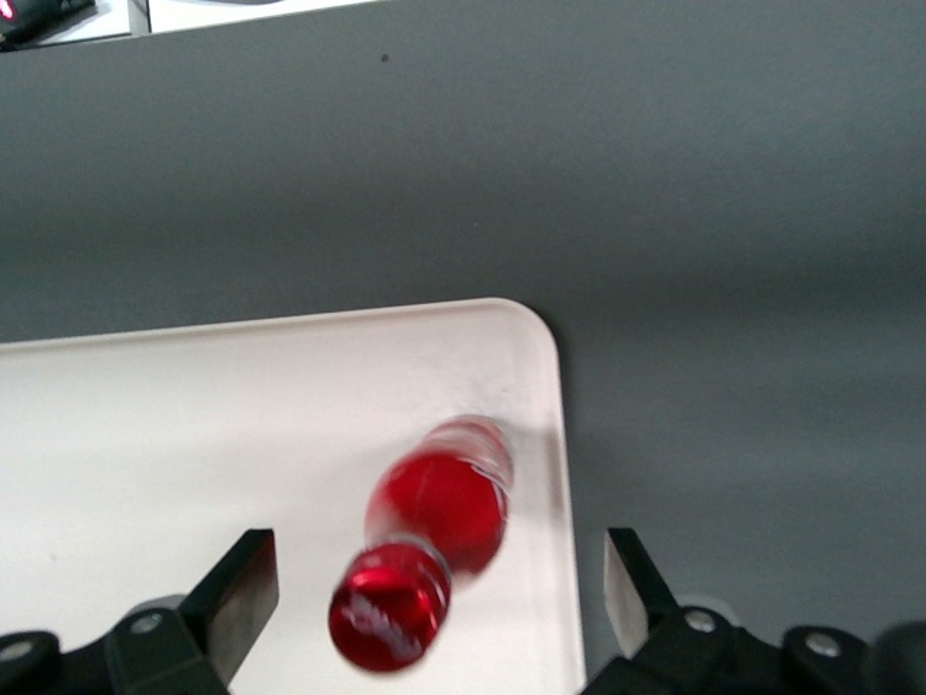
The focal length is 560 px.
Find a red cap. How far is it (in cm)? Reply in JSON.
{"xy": [391, 601], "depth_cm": 13.7}
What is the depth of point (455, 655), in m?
0.306
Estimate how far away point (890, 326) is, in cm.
29.4
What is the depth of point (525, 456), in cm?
30.4
